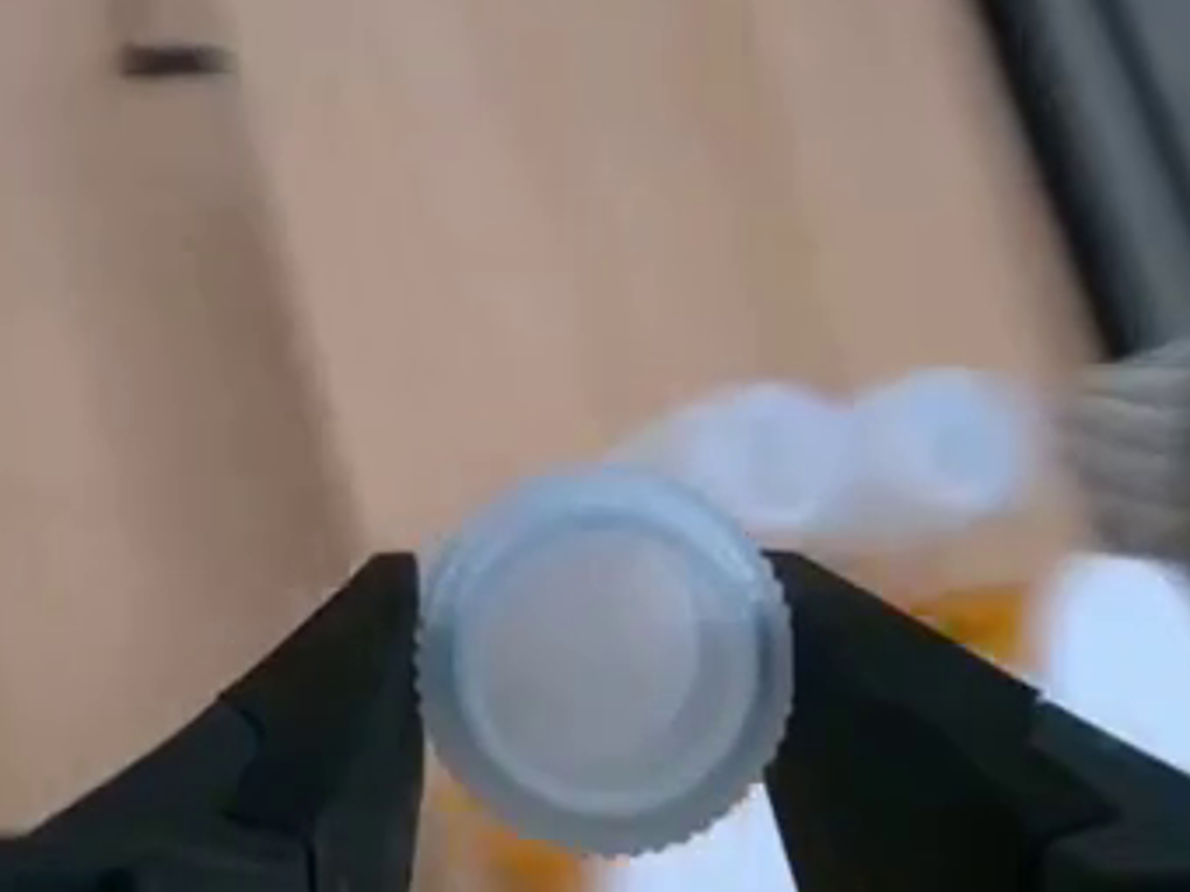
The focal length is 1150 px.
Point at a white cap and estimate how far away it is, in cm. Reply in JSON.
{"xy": [607, 610], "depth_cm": 9.7}
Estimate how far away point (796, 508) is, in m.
0.209
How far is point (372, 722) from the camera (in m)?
0.081
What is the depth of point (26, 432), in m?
0.371
